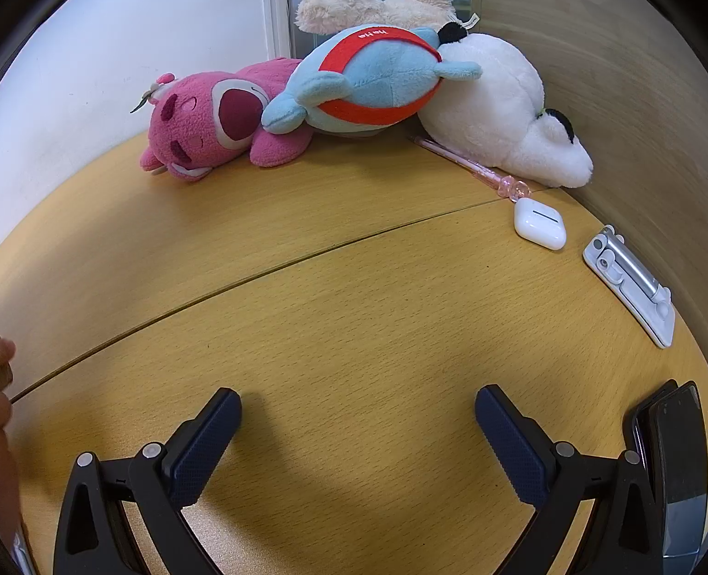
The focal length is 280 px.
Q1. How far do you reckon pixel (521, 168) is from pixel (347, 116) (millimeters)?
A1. I get 171 mm.

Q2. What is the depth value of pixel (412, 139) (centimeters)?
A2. Depth: 29.4 cm.

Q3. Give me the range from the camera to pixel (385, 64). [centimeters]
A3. 14.5 cm from the camera.

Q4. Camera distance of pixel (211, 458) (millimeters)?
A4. Estimated at 75 mm.

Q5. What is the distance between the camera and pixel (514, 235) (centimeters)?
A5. It's 18.5 cm away.

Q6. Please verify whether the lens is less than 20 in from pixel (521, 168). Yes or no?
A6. yes

